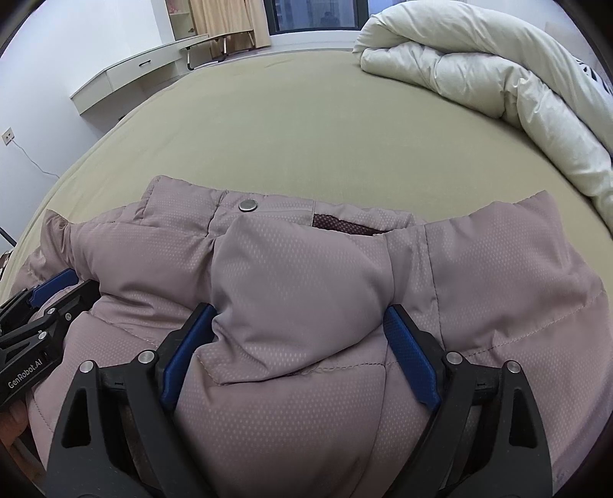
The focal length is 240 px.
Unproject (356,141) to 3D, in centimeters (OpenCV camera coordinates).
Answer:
(6.3, -13.2, 25.8)

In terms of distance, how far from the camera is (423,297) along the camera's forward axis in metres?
0.13

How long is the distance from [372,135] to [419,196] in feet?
0.39

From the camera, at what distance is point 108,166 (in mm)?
395

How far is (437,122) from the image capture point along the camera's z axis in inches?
10.79

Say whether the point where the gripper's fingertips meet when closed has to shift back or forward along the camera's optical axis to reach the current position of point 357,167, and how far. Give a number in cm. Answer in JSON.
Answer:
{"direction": "forward", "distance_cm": 9.9}

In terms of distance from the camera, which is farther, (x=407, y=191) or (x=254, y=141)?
(x=254, y=141)

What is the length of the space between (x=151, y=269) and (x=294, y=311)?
99 mm

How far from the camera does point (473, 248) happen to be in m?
0.11

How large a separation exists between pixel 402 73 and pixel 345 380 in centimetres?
57.2

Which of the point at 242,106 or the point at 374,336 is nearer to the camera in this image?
the point at 374,336

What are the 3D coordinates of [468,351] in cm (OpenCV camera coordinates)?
(9.3, 5.6, 10.1)

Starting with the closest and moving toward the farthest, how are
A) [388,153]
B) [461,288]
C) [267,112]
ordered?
1. [461,288]
2. [388,153]
3. [267,112]

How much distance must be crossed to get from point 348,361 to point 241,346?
53 millimetres

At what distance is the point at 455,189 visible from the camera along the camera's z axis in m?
0.19

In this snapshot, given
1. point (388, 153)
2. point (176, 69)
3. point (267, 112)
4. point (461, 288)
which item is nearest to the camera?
point (461, 288)

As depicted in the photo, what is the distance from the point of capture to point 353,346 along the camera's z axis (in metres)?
0.12

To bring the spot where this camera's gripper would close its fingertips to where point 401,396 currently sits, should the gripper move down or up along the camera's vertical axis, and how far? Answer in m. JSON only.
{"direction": "down", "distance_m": 0.027}

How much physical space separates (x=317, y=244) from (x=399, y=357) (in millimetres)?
69

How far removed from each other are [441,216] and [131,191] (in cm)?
39.9

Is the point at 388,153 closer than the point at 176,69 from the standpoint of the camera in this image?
Yes

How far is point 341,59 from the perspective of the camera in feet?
1.88

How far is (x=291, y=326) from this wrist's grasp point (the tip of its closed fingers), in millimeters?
23

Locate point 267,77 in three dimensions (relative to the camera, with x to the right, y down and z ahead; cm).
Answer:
(-10.1, -48.0, 51.8)

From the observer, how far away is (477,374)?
0.198ft

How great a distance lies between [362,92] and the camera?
0.36 meters

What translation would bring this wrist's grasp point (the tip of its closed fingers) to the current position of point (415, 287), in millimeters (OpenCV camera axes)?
(66, -15, 1)
